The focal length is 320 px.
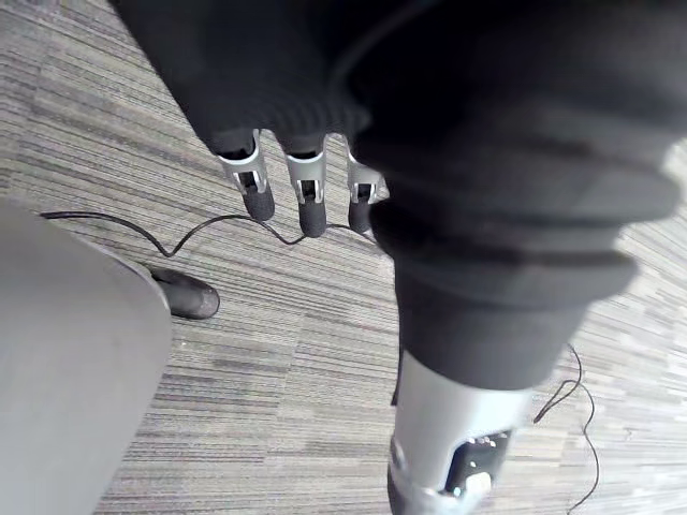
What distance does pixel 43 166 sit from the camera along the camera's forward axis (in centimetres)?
46.4

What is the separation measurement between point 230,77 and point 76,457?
15.2 cm

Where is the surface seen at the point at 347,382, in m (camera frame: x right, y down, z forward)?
(-0.013, 0.231, 0.653)

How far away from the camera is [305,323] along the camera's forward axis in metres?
0.603

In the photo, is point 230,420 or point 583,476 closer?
point 230,420

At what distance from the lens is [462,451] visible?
0.235 ft

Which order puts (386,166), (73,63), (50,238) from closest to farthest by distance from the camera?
(386,166), (50,238), (73,63)

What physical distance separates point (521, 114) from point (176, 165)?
59.0cm

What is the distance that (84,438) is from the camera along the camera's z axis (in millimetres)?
131

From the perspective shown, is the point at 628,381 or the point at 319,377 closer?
the point at 319,377

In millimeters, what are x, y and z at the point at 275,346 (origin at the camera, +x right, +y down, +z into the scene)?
(-142, 142, 587)

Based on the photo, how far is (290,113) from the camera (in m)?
0.079

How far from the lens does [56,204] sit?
475 mm

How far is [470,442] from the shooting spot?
0.069 metres

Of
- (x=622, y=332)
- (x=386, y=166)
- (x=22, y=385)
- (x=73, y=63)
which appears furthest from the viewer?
(x=622, y=332)

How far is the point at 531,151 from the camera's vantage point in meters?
0.048

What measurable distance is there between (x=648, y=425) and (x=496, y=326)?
59.59 inches

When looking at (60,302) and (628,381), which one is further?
(628,381)

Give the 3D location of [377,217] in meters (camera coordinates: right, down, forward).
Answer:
(0.005, -0.011, 0.073)

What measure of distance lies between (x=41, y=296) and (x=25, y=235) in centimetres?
3.1

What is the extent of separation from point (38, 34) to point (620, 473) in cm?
178.2

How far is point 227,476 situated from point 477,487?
2.134 feet

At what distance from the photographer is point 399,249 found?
0.066 metres
